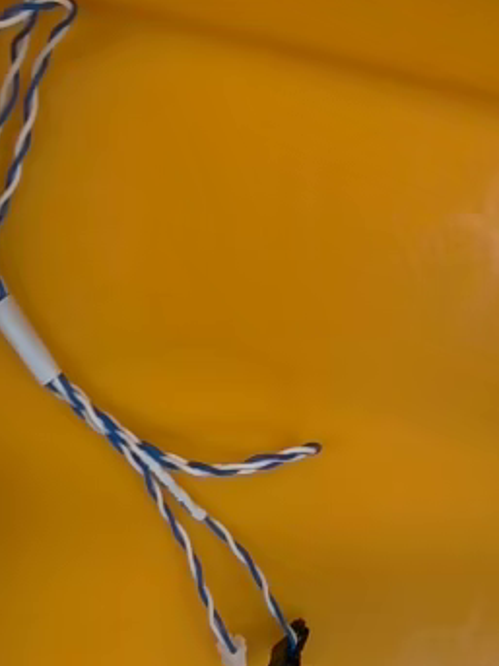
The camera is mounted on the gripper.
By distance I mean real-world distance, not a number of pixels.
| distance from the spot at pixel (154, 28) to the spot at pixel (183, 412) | 3 inches |
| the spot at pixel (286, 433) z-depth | 7 inches |
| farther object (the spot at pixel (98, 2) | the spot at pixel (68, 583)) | the spot at pixel (68, 583) |
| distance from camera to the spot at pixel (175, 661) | 7 inches |
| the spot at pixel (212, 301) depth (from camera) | 7 inches |
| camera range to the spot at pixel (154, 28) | 6 inches |
